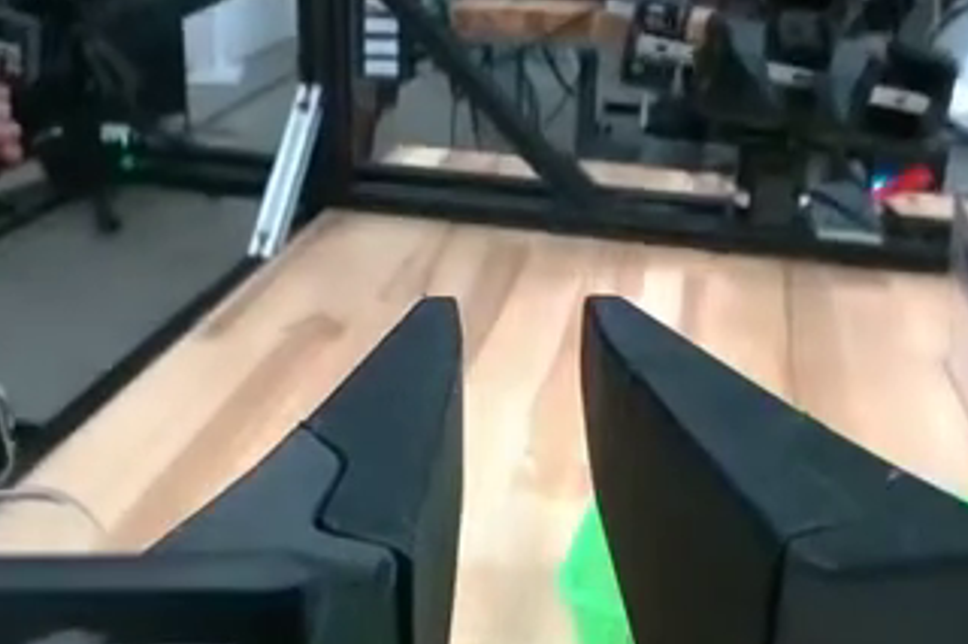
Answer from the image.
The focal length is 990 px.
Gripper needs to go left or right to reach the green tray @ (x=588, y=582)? Right
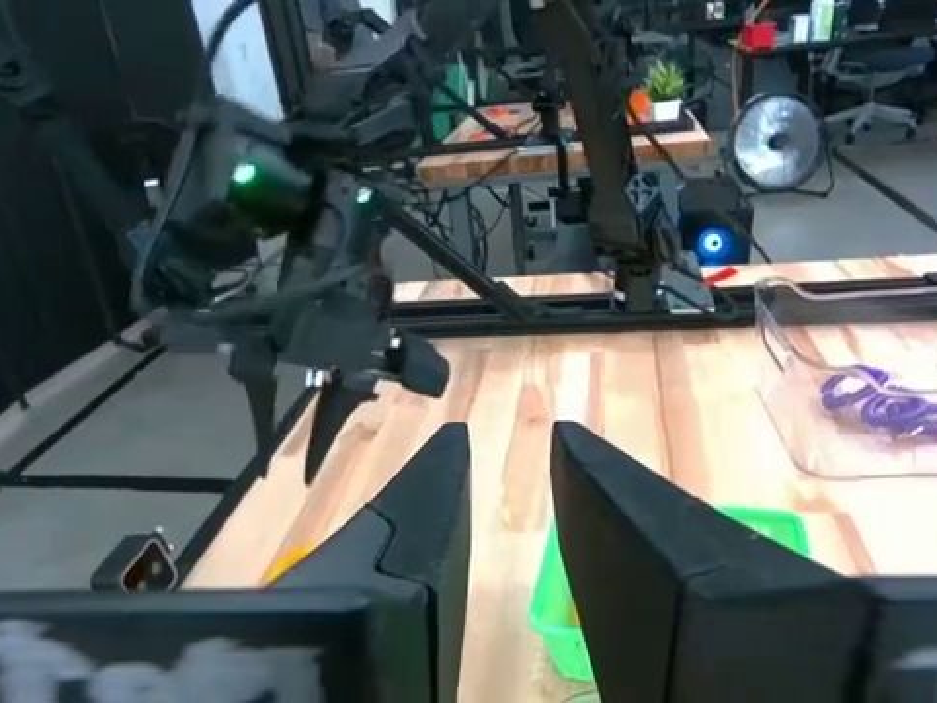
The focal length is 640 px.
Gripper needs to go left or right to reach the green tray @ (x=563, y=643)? Right
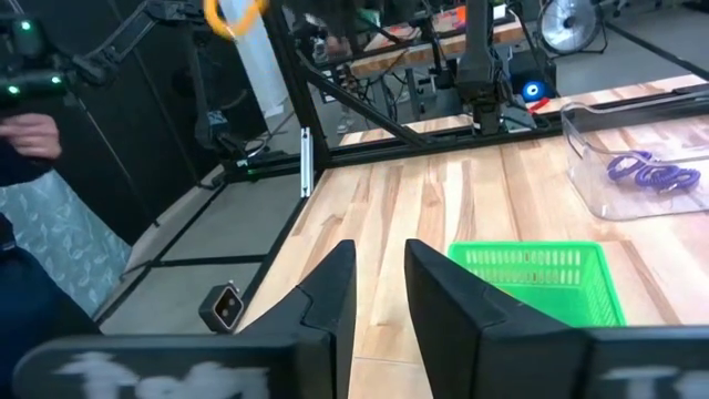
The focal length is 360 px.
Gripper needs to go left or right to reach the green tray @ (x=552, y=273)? Right
